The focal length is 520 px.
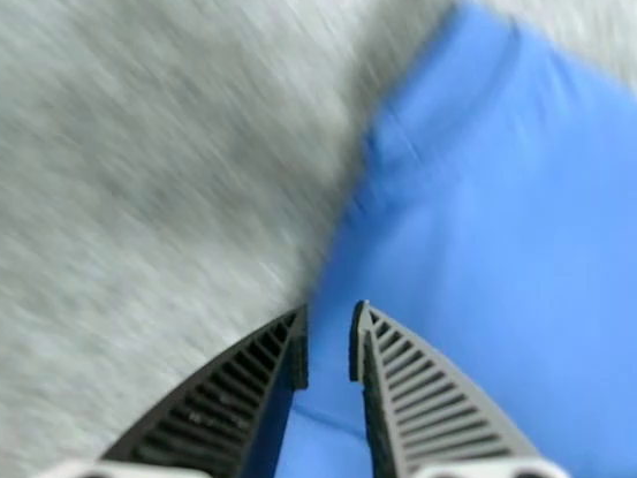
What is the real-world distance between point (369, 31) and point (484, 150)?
5.6 centimetres

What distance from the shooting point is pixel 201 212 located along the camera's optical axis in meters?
0.164

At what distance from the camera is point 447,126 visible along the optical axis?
0.516ft

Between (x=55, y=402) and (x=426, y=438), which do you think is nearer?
(x=426, y=438)

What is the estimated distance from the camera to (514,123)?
16.2 cm

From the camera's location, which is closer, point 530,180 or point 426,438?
point 426,438

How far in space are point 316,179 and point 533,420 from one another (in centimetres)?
10.5

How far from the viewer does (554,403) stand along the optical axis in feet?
0.547

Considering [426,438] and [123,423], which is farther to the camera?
[123,423]

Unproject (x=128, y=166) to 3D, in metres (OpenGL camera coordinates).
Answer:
(-0.059, 0.022, -0.164)

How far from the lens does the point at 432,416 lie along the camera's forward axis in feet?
0.290

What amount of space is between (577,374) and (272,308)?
0.334ft

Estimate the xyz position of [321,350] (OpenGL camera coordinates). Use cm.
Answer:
(0.1, -3.4, -15.9)

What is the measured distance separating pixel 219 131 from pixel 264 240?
0.037 m

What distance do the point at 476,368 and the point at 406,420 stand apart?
85 mm

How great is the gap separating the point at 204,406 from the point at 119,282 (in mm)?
79

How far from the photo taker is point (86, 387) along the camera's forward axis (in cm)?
15.6

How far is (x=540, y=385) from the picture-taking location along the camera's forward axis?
0.167 m

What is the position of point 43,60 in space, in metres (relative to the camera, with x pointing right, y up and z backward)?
(-0.085, 0.055, -0.165)

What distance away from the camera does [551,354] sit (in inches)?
6.60

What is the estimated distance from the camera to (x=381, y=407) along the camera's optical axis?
93 millimetres
